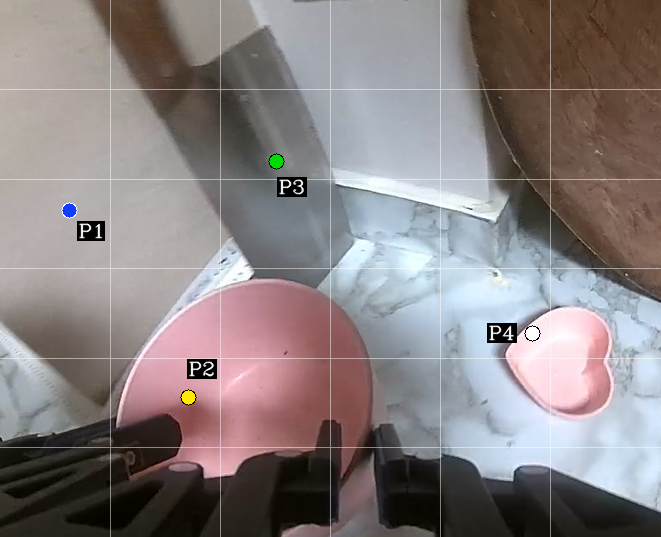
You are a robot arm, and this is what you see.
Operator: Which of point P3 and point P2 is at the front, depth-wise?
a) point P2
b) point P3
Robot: a
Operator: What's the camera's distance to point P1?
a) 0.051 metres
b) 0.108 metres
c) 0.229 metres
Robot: c
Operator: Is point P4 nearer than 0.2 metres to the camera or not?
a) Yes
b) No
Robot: b
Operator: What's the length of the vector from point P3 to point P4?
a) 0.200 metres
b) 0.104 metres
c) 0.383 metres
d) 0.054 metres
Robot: a
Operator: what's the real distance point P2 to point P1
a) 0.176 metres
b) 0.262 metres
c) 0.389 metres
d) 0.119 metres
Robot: d
